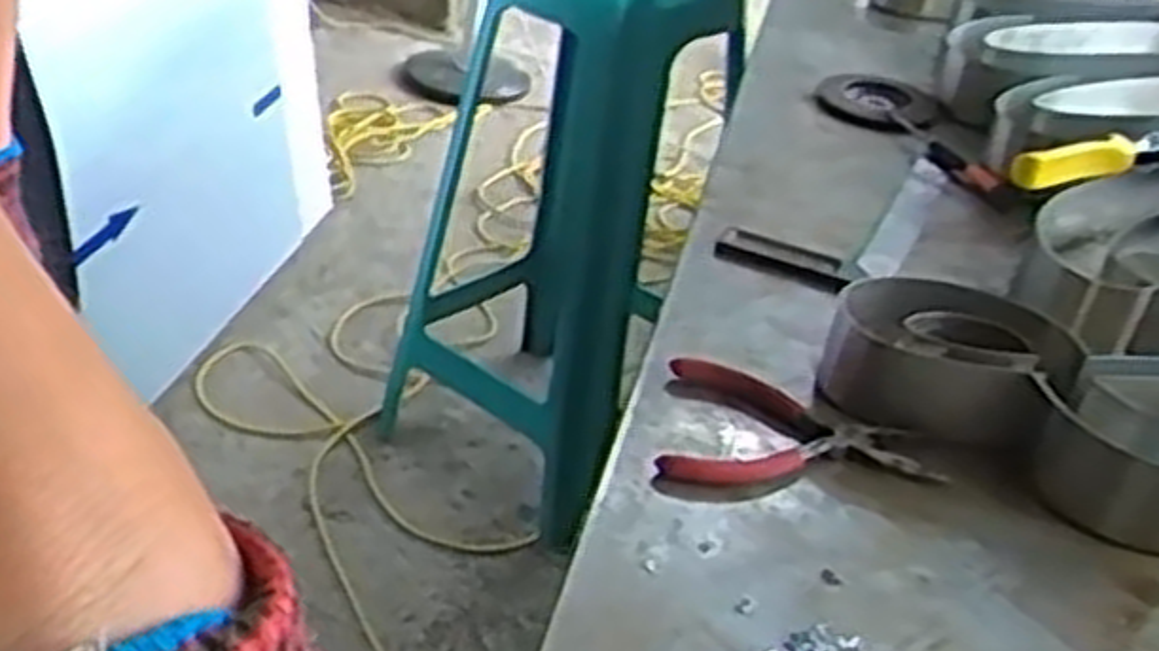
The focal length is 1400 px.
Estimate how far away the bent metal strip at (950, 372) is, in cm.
79.8
